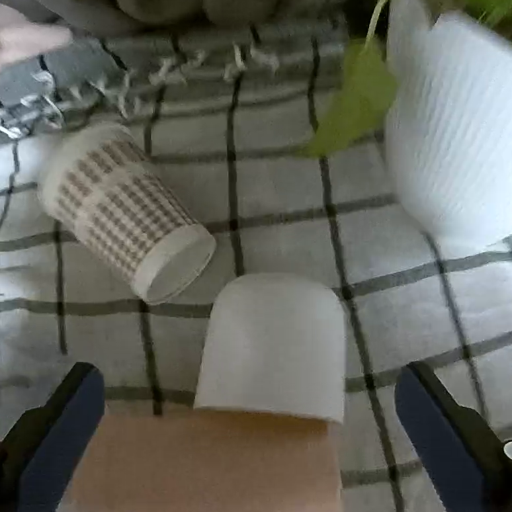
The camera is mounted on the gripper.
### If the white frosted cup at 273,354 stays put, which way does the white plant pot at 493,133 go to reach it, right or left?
left

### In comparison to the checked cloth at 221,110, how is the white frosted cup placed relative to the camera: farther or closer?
closer

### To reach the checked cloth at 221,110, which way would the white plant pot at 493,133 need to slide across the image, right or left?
left

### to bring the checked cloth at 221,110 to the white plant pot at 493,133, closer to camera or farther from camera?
closer

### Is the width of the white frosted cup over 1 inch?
Yes.

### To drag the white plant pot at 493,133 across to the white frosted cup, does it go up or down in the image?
down

